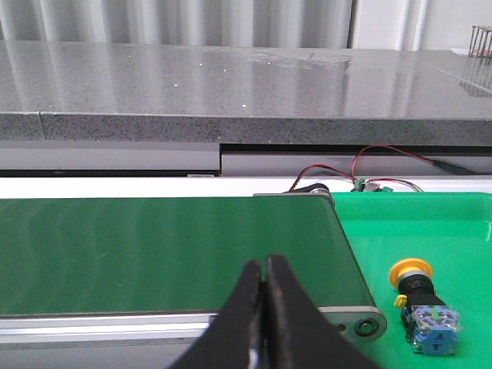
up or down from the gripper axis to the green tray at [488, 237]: Down.
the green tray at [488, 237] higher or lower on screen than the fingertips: Higher.
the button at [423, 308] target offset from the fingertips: Right: 0.12 m, down: 0.14 m, forward: 0.17 m.
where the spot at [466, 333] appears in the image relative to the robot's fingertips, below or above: Below.
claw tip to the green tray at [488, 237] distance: 0.43 m.
